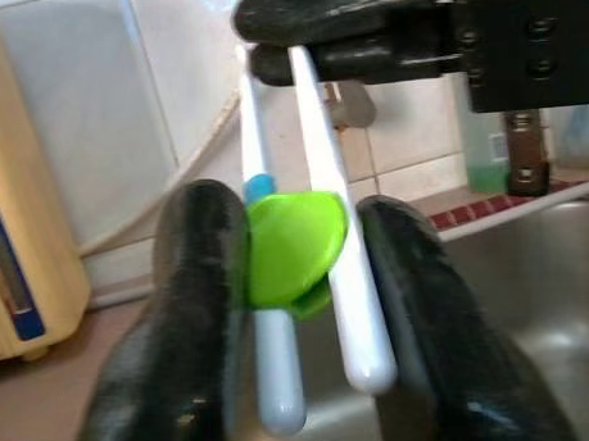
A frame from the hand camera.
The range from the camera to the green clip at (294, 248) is 4 inches.
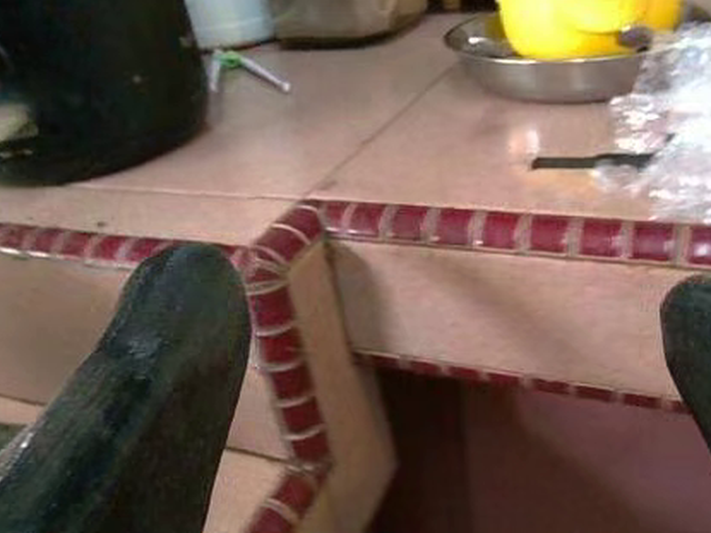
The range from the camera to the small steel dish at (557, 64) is 14 inches.
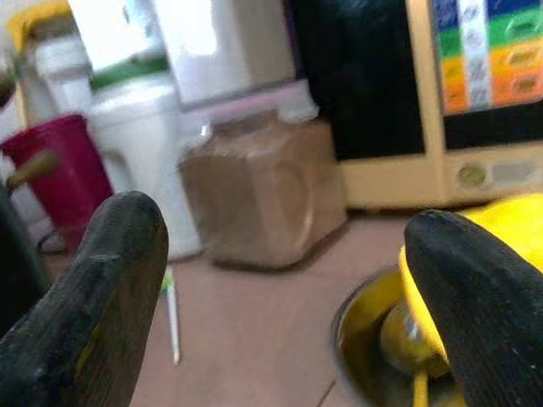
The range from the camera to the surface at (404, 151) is 14 inches.
